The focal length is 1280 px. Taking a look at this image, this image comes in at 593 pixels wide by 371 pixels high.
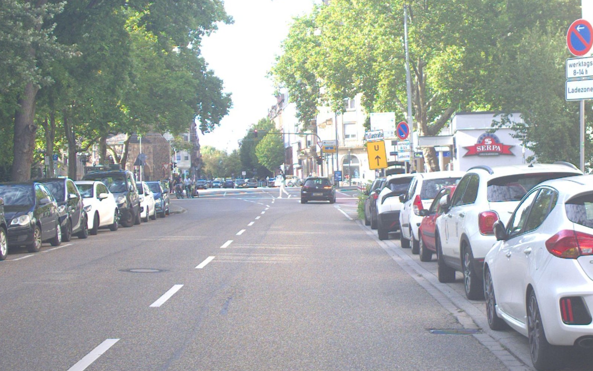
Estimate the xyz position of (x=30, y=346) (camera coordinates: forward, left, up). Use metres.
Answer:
(11.13, 2.31, -1.39)

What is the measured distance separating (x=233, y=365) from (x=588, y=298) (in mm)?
2842

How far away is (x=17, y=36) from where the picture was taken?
34.6m

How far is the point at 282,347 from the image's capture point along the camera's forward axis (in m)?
11.2

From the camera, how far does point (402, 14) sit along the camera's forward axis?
7712 centimetres

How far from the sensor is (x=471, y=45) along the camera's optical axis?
73602 millimetres

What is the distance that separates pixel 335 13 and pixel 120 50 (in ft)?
106

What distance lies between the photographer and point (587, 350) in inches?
359

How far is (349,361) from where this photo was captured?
10.3 metres

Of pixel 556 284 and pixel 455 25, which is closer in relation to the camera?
pixel 556 284

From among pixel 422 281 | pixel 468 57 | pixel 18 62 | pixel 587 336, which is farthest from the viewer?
pixel 468 57

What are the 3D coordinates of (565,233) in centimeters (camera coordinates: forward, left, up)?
(950, -200, -35)

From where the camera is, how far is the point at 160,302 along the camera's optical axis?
15.0 m

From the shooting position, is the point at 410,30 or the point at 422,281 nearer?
the point at 422,281

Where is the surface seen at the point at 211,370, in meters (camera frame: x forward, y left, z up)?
(9.89, 0.65, -1.42)

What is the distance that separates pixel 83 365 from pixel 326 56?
6570cm

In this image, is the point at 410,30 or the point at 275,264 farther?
the point at 410,30

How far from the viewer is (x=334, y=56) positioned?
246 ft

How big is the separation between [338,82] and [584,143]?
34.5 m

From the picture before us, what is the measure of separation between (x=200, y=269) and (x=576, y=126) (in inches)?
977

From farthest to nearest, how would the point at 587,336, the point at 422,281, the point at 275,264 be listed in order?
the point at 275,264 → the point at 422,281 → the point at 587,336

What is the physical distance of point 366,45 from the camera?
2972 inches

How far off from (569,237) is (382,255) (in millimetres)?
14881
